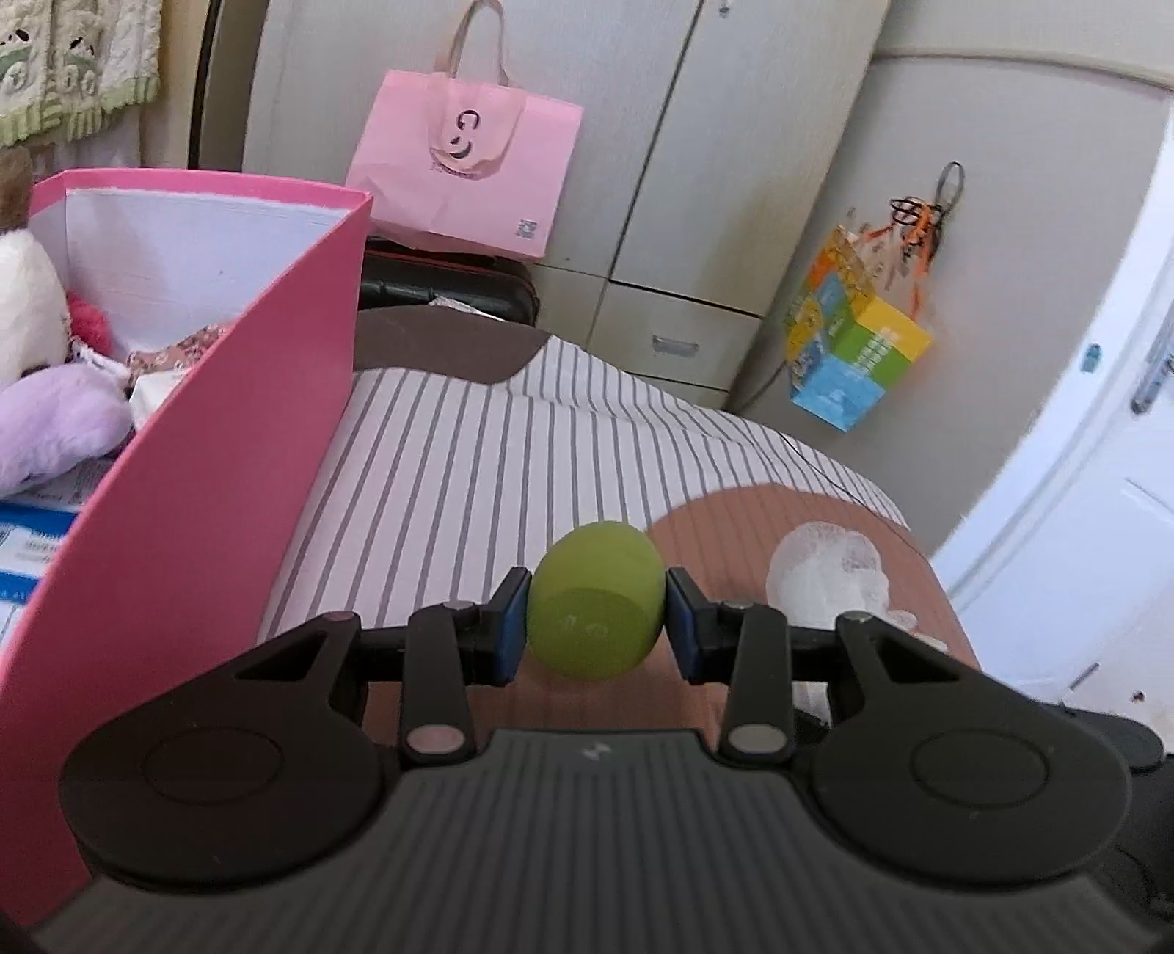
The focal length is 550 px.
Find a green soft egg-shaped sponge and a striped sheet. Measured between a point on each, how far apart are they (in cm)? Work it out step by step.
Green soft egg-shaped sponge: at (595, 602), depth ≈ 12.5 cm
Striped sheet: at (469, 455), depth ≈ 26.6 cm
Offset in the image plane ≈ 7.0 cm
Depth offset = 26.6 − 12.5 = 14.1 cm
Distance = √(offset in the image plane² + depth offset²) = √(7.0² + 14.1²) = 15.7 cm
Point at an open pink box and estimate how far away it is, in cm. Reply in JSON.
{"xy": [220, 470], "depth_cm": 11.5}
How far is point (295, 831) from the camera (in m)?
0.041
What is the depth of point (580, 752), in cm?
6.1
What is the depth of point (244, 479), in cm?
13.4
